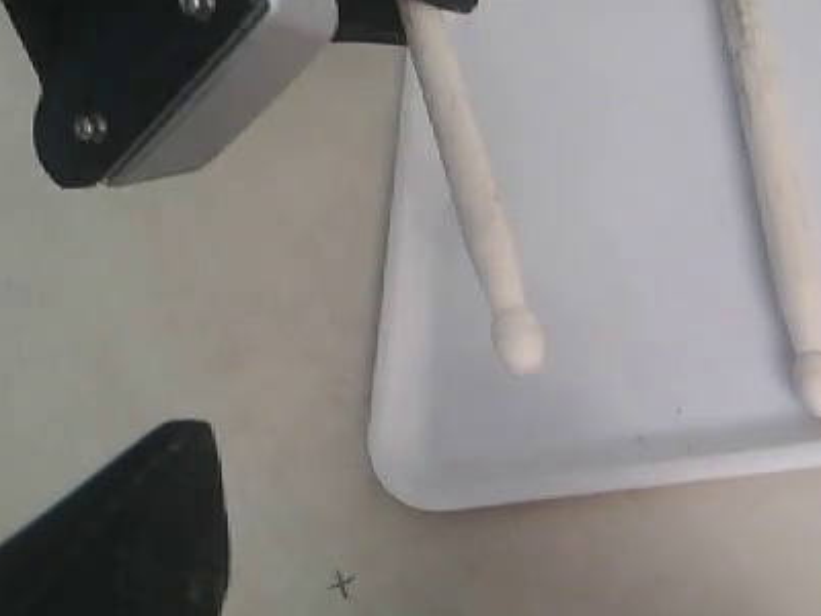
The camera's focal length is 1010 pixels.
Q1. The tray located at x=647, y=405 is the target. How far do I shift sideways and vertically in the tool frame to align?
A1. Right 0.042 m; down 0.105 m

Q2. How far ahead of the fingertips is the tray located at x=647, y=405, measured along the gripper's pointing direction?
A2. 0.185 m

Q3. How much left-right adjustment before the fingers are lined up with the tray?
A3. Right 0.042 m

